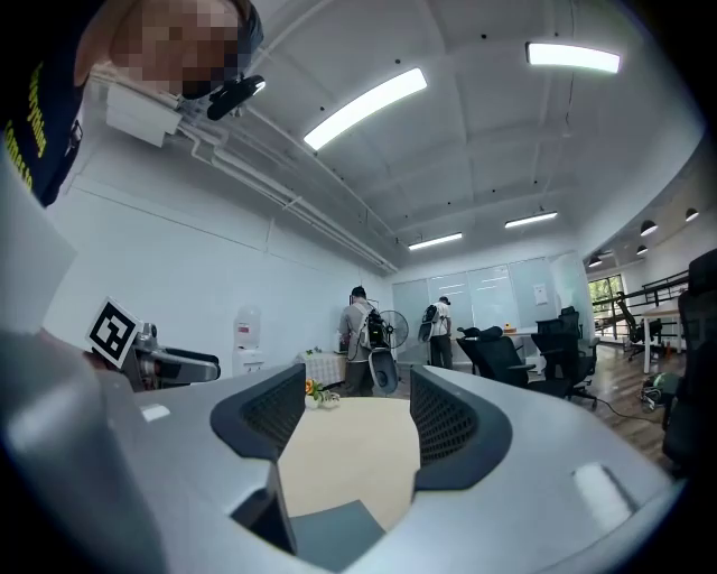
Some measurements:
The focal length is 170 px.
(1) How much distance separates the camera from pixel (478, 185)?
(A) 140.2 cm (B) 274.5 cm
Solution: B
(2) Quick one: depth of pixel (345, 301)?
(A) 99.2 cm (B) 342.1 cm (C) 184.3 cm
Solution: B
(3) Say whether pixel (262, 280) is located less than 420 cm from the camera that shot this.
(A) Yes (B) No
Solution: A
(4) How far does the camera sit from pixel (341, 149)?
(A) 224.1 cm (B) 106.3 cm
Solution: A
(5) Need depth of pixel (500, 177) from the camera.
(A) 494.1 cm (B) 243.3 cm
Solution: B
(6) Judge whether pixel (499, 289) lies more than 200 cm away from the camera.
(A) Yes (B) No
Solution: A
